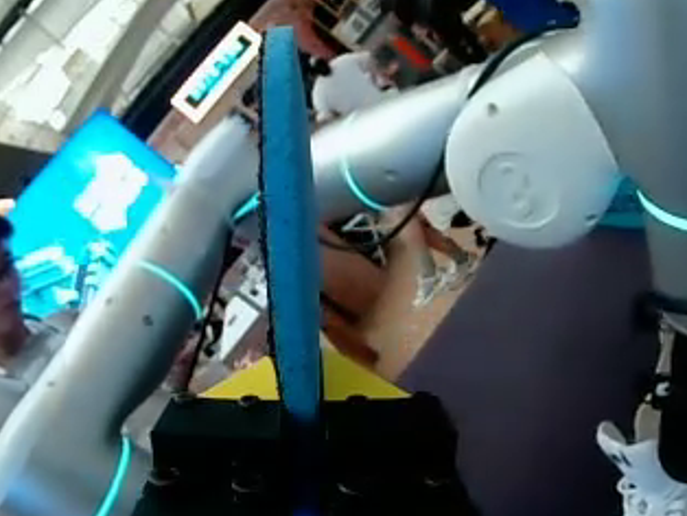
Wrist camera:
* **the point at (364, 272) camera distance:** 3.24 m
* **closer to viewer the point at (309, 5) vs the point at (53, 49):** the point at (53, 49)
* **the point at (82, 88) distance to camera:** 5.25 m
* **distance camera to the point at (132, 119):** 6.26 m
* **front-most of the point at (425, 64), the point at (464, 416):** the point at (464, 416)
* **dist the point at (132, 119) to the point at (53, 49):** 1.81 m
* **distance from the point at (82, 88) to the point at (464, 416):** 6.39 m
